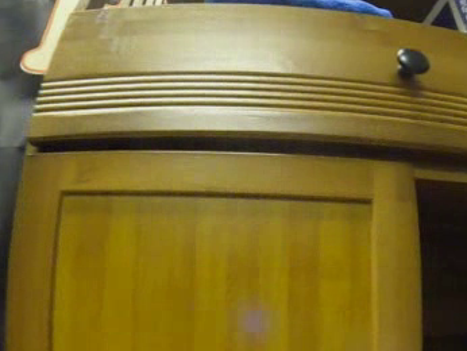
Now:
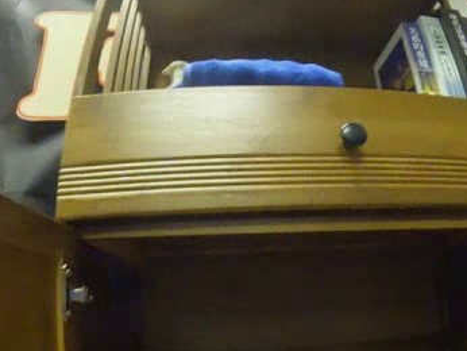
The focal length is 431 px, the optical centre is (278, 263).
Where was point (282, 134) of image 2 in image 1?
[325, 57]
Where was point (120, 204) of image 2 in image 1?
[114, 122]
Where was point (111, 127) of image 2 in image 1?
[114, 39]
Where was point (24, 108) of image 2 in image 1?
[29, 61]
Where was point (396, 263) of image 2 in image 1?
[432, 250]
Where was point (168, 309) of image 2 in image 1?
hidden
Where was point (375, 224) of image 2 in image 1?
[438, 173]
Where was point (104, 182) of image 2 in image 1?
[96, 97]
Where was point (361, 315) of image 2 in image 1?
hidden
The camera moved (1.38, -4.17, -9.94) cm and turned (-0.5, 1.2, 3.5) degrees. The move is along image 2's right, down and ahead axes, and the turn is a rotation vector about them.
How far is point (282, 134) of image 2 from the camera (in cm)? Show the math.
Same point in image 1: (325, 57)
Lens distortion: too large to triangulate
Depth by eye ≈ 38.4 cm
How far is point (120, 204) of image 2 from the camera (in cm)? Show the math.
Same point in image 1: (114, 122)
Lens distortion: too large to triangulate
Depth by eye ≈ 34.9 cm
